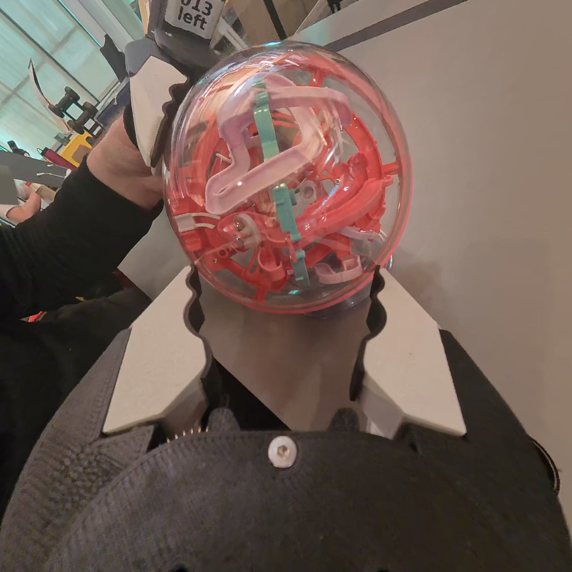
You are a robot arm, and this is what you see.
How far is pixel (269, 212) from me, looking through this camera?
109 mm
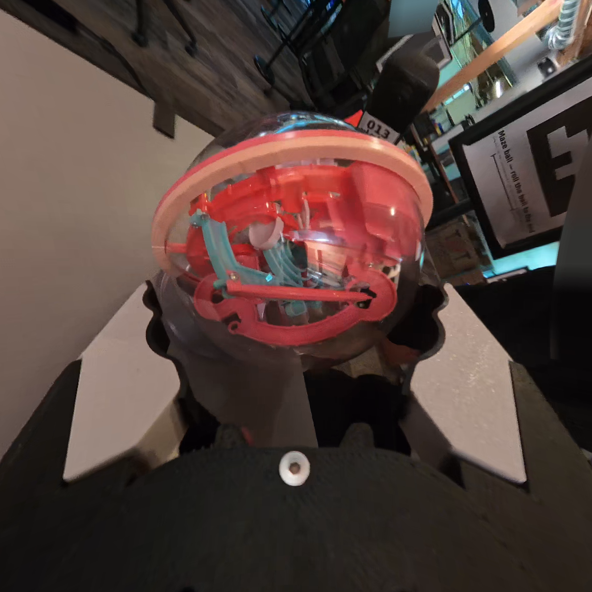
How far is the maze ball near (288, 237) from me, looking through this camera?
100 mm
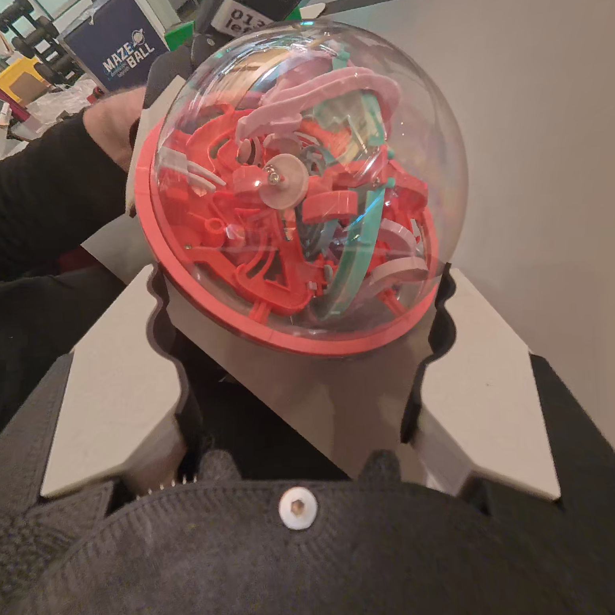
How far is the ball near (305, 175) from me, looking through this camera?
112 mm
